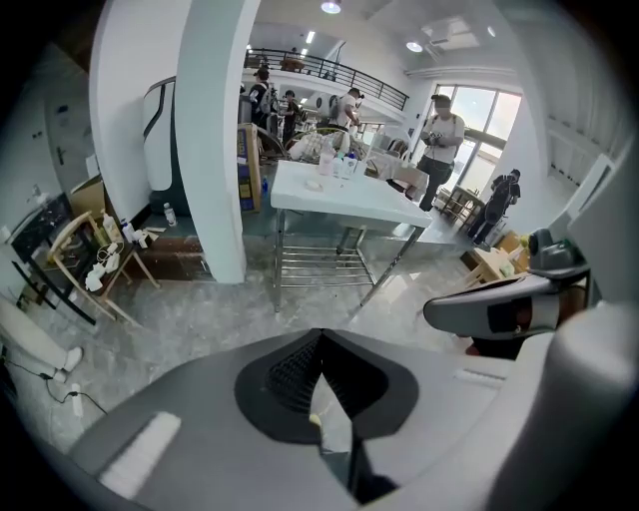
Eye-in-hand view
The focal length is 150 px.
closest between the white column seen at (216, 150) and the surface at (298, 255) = the white column seen at (216, 150)
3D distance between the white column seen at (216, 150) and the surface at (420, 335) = 1792 millimeters
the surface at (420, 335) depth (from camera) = 1051 millimeters
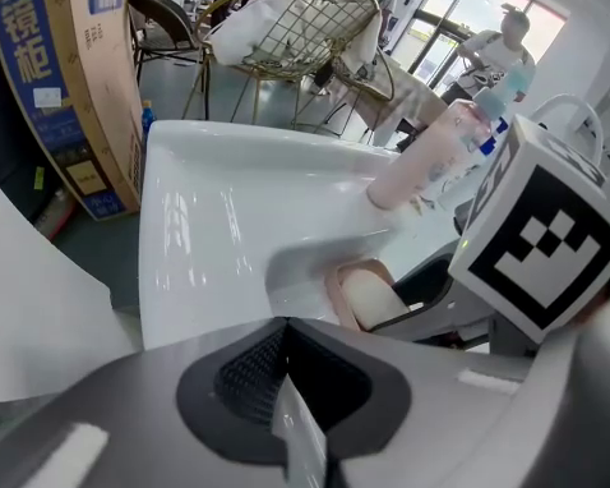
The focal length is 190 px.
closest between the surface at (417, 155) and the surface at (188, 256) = the surface at (188, 256)
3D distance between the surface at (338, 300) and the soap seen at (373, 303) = 35 millimeters
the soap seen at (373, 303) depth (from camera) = 186 millimeters
